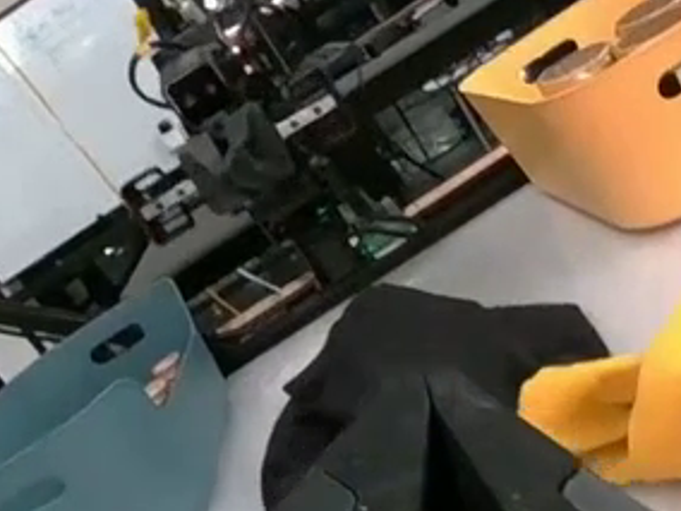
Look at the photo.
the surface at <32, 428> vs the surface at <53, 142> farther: The surface at <53, 142>.
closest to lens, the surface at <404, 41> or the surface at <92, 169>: The surface at <404, 41>.
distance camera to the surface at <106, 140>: 323 centimetres.
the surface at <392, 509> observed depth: 7 centimetres.
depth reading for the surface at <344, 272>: 78 centimetres.
